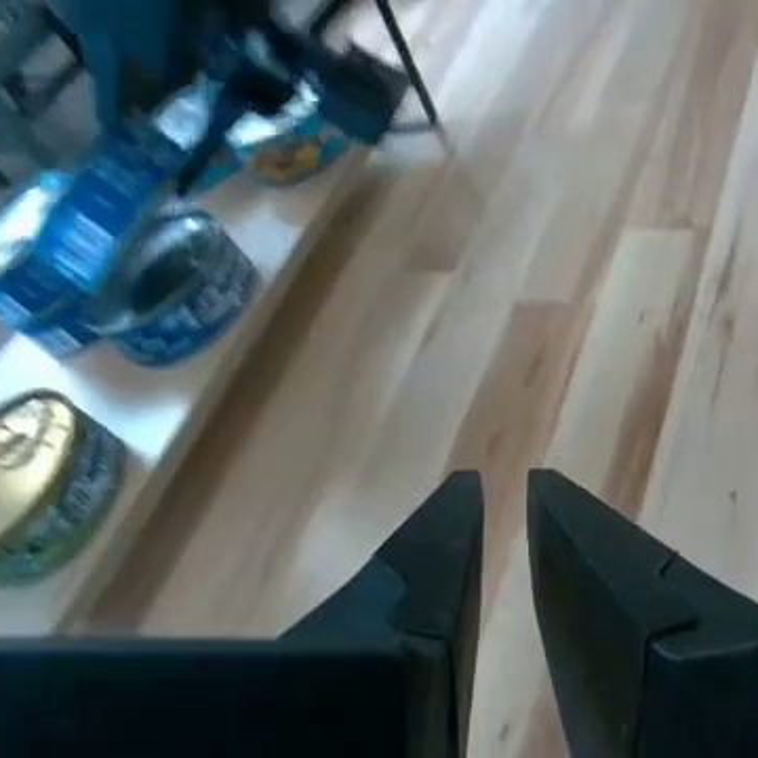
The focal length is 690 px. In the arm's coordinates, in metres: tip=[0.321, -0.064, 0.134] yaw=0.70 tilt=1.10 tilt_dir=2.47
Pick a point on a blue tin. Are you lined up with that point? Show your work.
Blue tin: at (3, 272)
Going straight down, the gripper lands at: (653, 727)
Gap right in the picture ≈ -0.269 m
Gap up in the picture ≈ 0.213 m
Picture right, in the arm's axes = (cos(yaw), sin(yaw)) = (cos(0.70), sin(0.70)) = (0.765, 0.644)
Picture up, in the arm's axes = (-sin(yaw), cos(yaw)) = (-0.644, 0.765)
Move = gap right × picture right + gap up × picture up = -0.269 × (0.765, 0.644) + 0.213 × (-0.644, 0.765) = (-0.343, -0.010) m
New position = tip + move = (0.321, -0.064) + (-0.343, -0.010) = (-0.022, -0.074) m
Distance to move = √((-0.343)² + (-0.010)²) = 0.343 m
Lined up (within 0.02 m)? 0.343 ≥ 0.02, so no
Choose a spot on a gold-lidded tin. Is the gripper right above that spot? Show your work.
Gold-lidded tin: at (26, 485)
Going straight down, the gripper lands at: (653, 727)
Gap right in the picture ≈ -0.228 m
Gap up in the picture ≈ 0.097 m
Picture right, in the arm's axes = (cos(yaw), sin(yaw)) = (cos(0.70), sin(0.70)) = (0.765, 0.644)
Picture up, in the arm's axes = (-sin(yaw), cos(yaw)) = (-0.644, 0.765)
Move = gap right × picture right + gap up × picture up = -0.228 × (0.765, 0.644) + 0.097 × (-0.644, 0.765) = (-0.237, -0.073) m
New position = tip + move = (0.321, -0.064) + (-0.237, -0.073) = (0.084, -0.137) m
Distance to move = √((-0.237)² + (-0.073)²) = 0.248 m
Lined up (within 0.02 m)? 0.248 ≥ 0.02, so no
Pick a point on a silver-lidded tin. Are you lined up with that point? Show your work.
Silver-lidded tin: at (175, 304)
Going straight down, the gripper lands at: (653, 727)
Gap right in the picture ≈ -0.177 m
Gap up in the picture ≈ 0.186 m
Picture right, in the arm's axes = (cos(yaw), sin(yaw)) = (cos(0.70), sin(0.70)) = (0.765, 0.644)
Picture up, in the arm's axes = (-sin(yaw), cos(yaw)) = (-0.644, 0.765)
Move = gap right × picture right + gap up × picture up = -0.177 × (0.765, 0.644) + 0.186 × (-0.644, 0.765) = (-0.255, 0.028) m
New position = tip + move = (0.321, -0.064) + (-0.255, 0.028) = (0.066, -0.036) m
Distance to move = √((-0.255)² + 0.028²) = 0.257 m
Lined up (within 0.02 m)? 0.257 ≥ 0.02, so no
